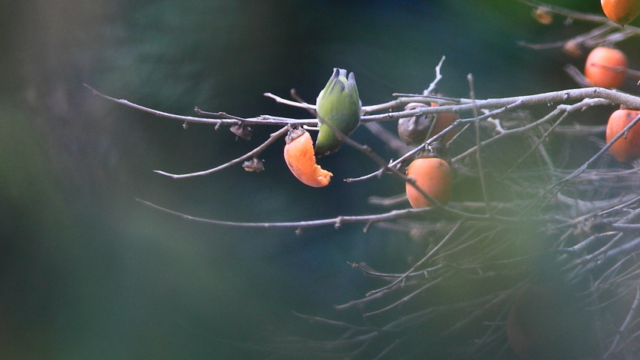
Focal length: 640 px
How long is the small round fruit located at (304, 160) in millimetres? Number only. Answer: 62
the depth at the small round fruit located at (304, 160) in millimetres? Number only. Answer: 615
